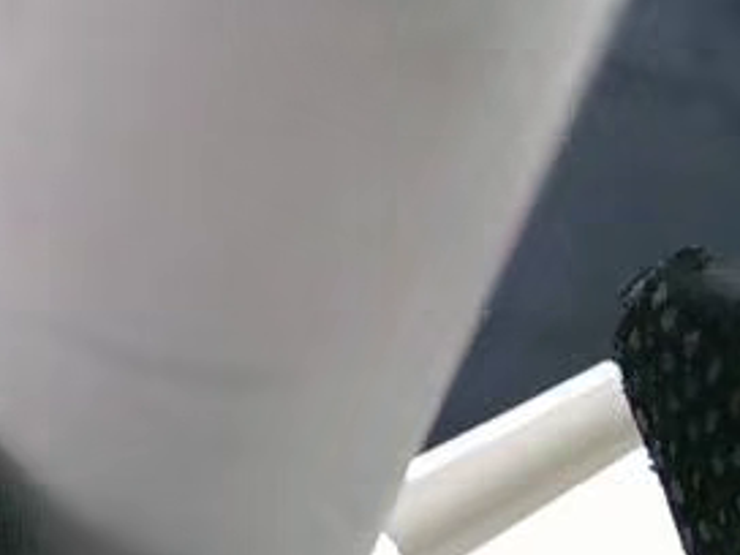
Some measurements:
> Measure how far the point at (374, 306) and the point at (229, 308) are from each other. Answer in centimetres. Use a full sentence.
The estimated distance from the point at (229, 308) to the point at (374, 306) is 0.9 cm.
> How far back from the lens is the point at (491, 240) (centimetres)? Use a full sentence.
Relative to the camera, the point at (491, 240) sits at a depth of 6.8 cm.
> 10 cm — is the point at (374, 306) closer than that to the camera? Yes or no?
Yes
